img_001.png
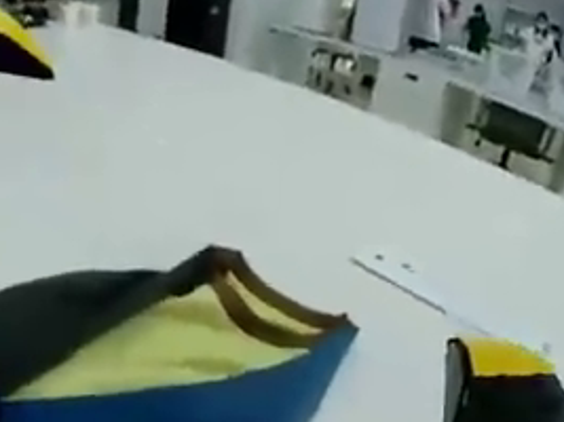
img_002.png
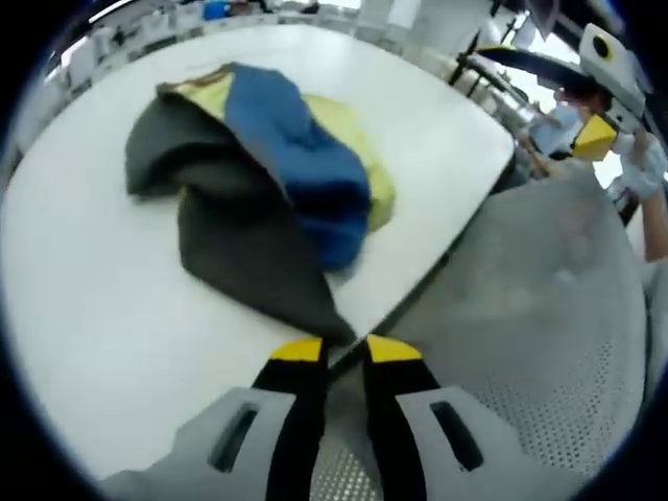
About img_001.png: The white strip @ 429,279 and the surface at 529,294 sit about 15 centimeters from each other.
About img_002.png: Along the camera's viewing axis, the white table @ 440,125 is 33 centimeters out.
